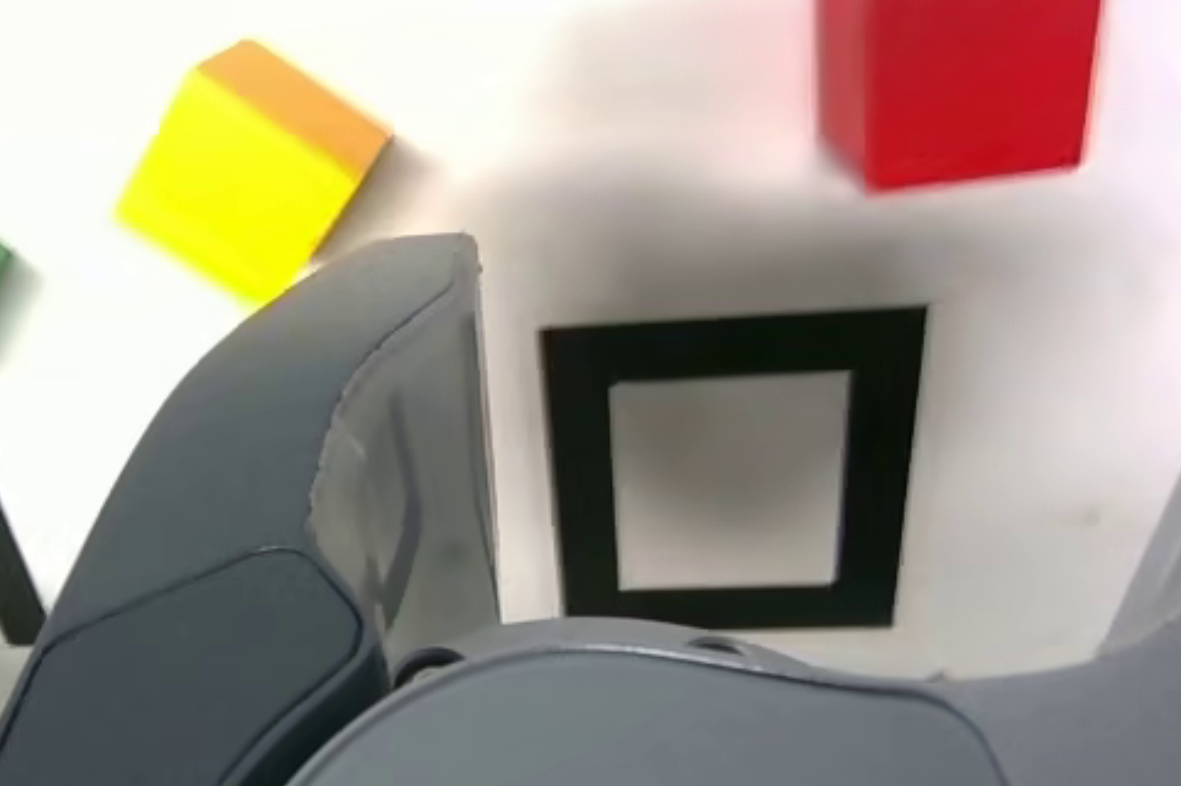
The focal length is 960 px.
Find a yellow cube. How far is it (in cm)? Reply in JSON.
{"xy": [258, 160], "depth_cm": 19.4}
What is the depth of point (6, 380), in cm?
27.4
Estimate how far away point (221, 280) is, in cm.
20.7
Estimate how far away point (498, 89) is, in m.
0.22
